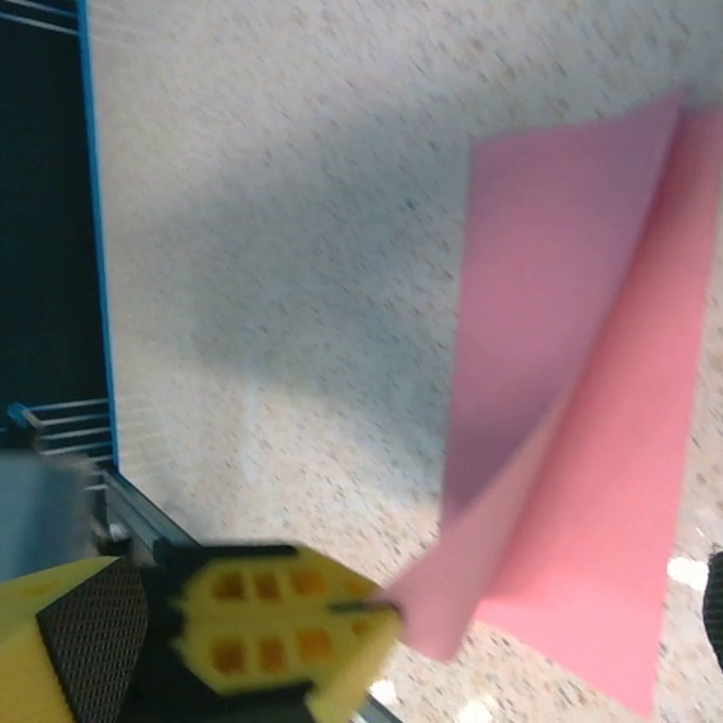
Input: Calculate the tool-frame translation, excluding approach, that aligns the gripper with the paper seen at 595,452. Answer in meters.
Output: Shift 0.06 meters right and 0.04 meters down.
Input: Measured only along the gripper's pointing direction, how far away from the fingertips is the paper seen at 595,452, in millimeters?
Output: 97 millimeters along the approach axis.
